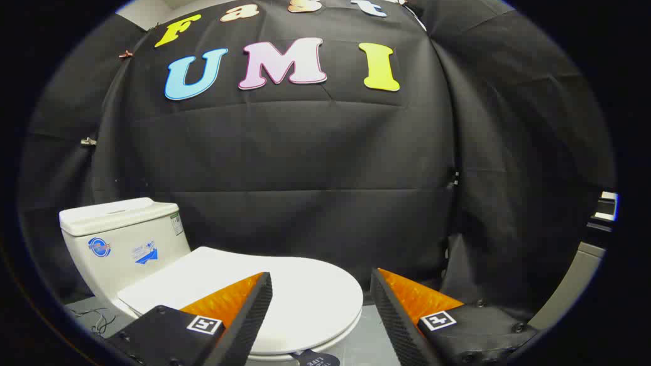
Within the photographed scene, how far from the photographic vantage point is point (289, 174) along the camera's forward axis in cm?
74.8

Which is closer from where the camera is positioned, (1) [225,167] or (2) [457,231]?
(1) [225,167]

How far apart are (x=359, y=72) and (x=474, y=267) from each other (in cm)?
111.4

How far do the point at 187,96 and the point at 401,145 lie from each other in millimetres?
955

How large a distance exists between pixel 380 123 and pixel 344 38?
53.1 cm

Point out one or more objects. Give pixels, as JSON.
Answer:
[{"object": "small dark round tag", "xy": [319, 363]}, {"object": "thin cable", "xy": [96, 320]}, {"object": "white tank", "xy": [121, 238]}]

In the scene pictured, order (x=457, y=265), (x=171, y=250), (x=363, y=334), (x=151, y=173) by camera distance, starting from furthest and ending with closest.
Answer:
(x=457, y=265), (x=151, y=173), (x=363, y=334), (x=171, y=250)

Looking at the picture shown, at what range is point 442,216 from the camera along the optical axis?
0.833 m

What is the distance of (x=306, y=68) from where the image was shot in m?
0.736

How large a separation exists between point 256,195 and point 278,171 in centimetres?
13.5

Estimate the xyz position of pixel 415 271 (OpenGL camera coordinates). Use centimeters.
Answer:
(43.5, -48.4, -84.0)

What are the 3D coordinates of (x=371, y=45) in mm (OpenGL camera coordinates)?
(222, 754, -751)

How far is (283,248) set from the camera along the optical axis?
0.752 meters

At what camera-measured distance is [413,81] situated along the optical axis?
778 millimetres

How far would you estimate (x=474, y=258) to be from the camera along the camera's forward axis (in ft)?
2.246

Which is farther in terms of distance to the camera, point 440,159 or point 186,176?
point 440,159

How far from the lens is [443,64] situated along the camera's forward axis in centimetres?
74.9

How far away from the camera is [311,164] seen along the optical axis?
75.7cm
